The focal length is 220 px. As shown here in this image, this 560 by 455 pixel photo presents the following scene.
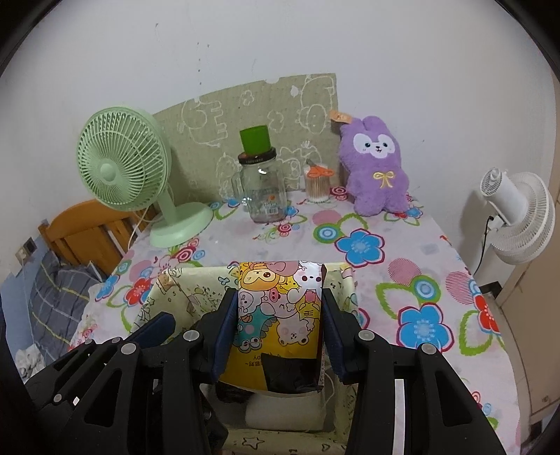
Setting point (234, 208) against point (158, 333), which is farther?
point (234, 208)

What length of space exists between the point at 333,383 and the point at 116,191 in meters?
0.43

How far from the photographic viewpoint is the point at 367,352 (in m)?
0.07

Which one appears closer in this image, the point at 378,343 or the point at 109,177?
the point at 378,343

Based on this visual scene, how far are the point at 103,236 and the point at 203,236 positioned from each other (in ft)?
1.87

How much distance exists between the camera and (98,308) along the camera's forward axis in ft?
1.01

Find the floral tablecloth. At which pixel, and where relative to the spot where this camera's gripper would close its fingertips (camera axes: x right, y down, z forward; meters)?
(403, 280), offset (0.176, 0.021, 0.137)

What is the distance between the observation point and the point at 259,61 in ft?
1.15

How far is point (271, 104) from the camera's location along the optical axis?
0.42 metres

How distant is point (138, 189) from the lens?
0.32 m

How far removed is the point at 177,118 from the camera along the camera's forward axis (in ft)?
1.43

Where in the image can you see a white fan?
[518,216]

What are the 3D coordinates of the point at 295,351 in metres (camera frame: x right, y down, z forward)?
(0.008, 0.053, 0.092)

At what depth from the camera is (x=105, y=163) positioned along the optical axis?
26.4 cm

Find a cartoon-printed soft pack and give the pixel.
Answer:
(280, 315)

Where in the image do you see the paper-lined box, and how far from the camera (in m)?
[168, 298], 0.209 m

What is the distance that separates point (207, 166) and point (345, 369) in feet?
1.81

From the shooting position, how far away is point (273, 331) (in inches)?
3.87

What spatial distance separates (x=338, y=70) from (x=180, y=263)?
20.77 inches

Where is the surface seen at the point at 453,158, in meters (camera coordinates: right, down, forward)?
(0.503, -0.233, 0.434)

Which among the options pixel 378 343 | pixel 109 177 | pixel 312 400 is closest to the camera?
pixel 378 343
